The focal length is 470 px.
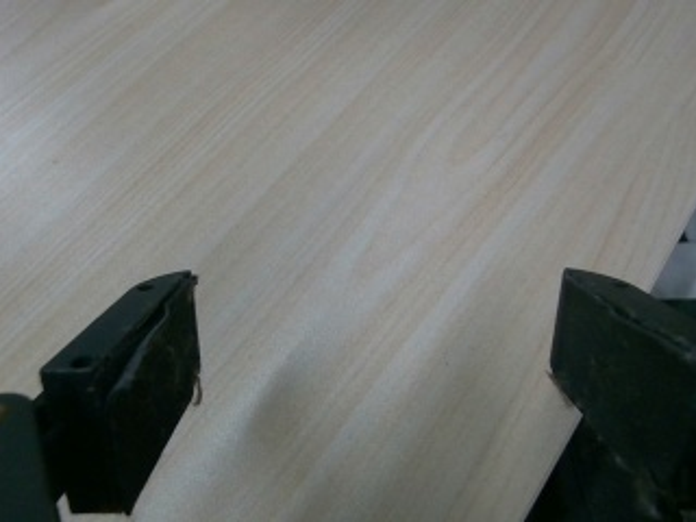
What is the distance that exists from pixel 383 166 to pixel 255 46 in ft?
0.268

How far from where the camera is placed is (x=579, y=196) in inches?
5.66

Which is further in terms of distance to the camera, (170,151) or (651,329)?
(170,151)

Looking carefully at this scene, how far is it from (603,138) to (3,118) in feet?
0.736

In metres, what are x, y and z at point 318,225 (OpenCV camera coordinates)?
(-0.009, -0.011, 0.148)

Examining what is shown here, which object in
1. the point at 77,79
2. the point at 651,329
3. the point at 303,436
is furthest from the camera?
the point at 77,79

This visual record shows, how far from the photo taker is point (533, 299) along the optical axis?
131 millimetres

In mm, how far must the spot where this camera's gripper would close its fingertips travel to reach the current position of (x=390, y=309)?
21

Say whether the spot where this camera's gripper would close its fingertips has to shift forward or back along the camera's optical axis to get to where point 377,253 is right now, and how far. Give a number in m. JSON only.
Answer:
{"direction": "forward", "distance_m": 0.028}

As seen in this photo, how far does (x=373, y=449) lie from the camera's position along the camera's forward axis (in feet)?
0.383

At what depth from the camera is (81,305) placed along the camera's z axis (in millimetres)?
143

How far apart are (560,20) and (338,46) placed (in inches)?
3.34

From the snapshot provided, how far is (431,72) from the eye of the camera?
17.3 cm

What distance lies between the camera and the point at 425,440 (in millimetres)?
117

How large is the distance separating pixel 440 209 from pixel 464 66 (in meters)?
0.063

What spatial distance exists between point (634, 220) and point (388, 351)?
82 mm

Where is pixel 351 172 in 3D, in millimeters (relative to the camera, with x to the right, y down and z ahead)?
(1, -29, 156)

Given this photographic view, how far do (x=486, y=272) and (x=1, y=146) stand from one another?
7.27 inches

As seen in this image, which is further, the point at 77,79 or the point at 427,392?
the point at 77,79

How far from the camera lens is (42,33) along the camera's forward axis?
20.9 cm

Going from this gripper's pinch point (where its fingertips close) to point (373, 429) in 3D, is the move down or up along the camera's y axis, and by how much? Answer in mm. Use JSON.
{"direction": "down", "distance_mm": 35}

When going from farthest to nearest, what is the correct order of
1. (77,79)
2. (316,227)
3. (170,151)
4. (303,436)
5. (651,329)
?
(77,79) → (170,151) → (316,227) → (303,436) → (651,329)

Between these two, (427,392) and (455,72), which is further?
(455,72)

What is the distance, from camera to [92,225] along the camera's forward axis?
0.157 metres

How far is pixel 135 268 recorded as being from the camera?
147 millimetres

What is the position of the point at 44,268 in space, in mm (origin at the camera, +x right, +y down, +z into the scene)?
(-98, 2, 151)

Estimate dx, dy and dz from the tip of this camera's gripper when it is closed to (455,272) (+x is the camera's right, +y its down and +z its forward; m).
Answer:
(0.023, -0.004, 0.023)
